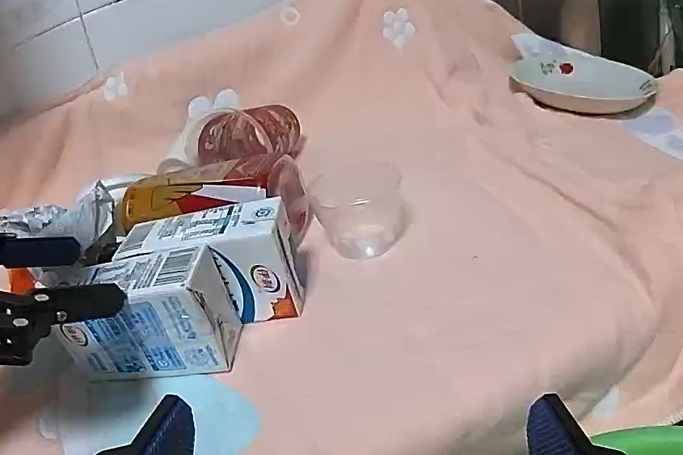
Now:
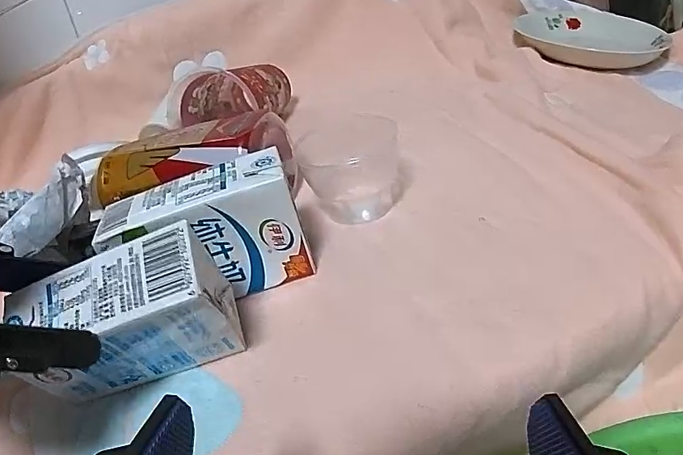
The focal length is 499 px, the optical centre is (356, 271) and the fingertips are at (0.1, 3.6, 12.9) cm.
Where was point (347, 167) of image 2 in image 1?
[353, 208]
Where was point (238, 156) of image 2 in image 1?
[250, 199]
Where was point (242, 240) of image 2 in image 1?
[236, 279]
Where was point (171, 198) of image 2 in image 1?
[180, 232]
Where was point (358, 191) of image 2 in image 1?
[364, 229]
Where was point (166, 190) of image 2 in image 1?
[178, 223]
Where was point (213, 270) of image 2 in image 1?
[221, 295]
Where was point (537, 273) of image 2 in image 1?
[520, 305]
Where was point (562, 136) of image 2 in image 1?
[548, 180]
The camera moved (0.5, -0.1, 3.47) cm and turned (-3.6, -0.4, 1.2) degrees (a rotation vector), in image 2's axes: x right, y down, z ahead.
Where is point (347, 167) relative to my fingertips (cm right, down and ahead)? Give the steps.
In image 1: (353, 208)
Lens distortion: small
Without the rotation = (353, 208) rotated by (3.6, 0.4, -1.2) degrees = (355, 176)
Shift in y = 176 - 167 = 9 px, too small to triangulate
Depth by eye: about 30.7 cm
Right of the camera = (x - centre x) * depth / focal length = (347 - 356) * 30.7 / 499 = -0.6 cm
Down from the camera = (y - centre y) * depth / focal length = (167 - 271) * 30.7 / 499 = -6.4 cm
From the fingertips = (right, down, depth) - fingertips = (-0.6, -6.4, 30.7) - (0.1, 3.6, 12.9) = (-0.7, -10.0, 17.8) cm
Between the fingers? no
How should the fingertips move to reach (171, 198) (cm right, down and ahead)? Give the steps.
In image 1: (180, 232)
Lens distortion: too large to triangulate
Depth by eye: about 24.0 cm
Right of the camera: about -9.4 cm
Down from the camera: about -3.7 cm
From the fingertips = (right, down, depth) - fingertips = (-9.4, -3.7, 24.0) - (0.1, 3.6, 12.9) = (-9.5, -7.3, 11.1) cm
Between the fingers? no
